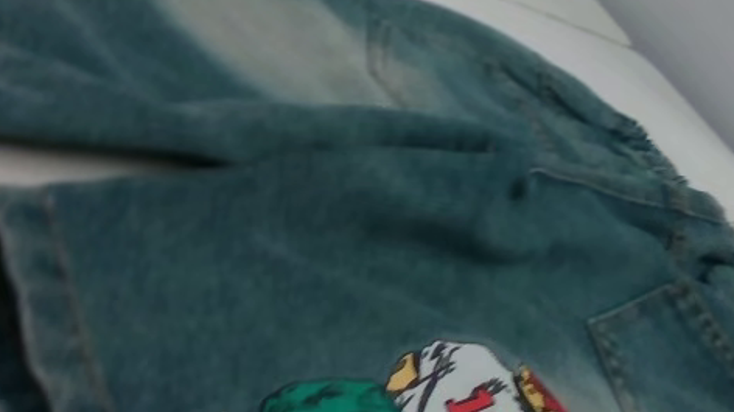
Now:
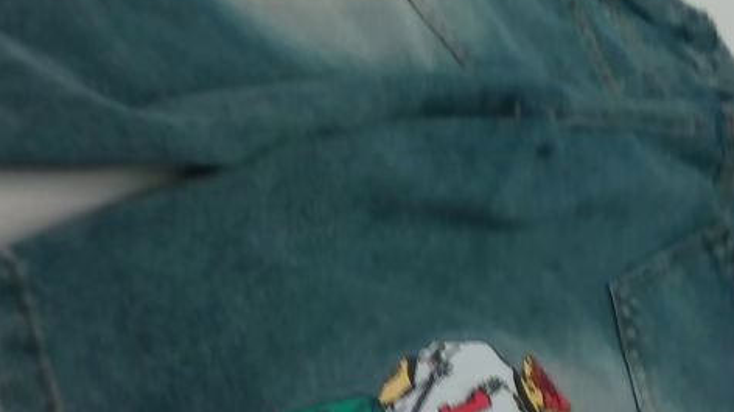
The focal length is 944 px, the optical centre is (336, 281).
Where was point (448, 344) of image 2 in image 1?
[449, 344]
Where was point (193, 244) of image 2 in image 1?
[203, 231]
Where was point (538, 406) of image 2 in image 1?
[539, 408]
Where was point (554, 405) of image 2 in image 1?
[554, 409]
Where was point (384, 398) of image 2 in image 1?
[392, 387]
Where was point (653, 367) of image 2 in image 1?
[639, 393]
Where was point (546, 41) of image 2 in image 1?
[500, 127]
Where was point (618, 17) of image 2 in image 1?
[560, 118]
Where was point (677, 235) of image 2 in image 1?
[641, 290]
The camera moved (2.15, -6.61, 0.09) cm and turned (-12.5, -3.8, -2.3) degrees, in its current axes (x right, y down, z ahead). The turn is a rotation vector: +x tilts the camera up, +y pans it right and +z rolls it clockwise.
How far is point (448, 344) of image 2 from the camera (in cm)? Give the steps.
In image 1: (449, 344)
Lens distortion: small
Without the rotation = (449, 344) rotated by (12.5, 3.8, 2.3) degrees = (516, 142)
Shift in y = 142 - 344 = -202 px
Pixels from centre = 142 - 281 = -139 px
Depth = (focal length · move down - pixels from centre · move ahead) / shift = (944 · (-6.61) - (-139) · 0.09) / (-202) = (-6239.84 - (-12.51)) / (-202) = -6227.33 / (-202) = 30.8 cm
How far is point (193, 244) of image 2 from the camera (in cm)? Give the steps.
In image 1: (203, 231)
Lens distortion: small
Without the rotation = (203, 231) rotated by (12.5, 3.8, 2.3) degrees = (269, 15)
Shift in y = 15 - 244 = -229 px
Pixels from centre = 15 - 281 = -266 px
Depth = (focal length · move down - pixels from centre · move ahead) / shift = (944 · (-6.61) - (-266) · 0.09) / (-229) = (-6239.84 - (-23.94)) / (-229) = -6215.9 / (-229) = 27.1 cm
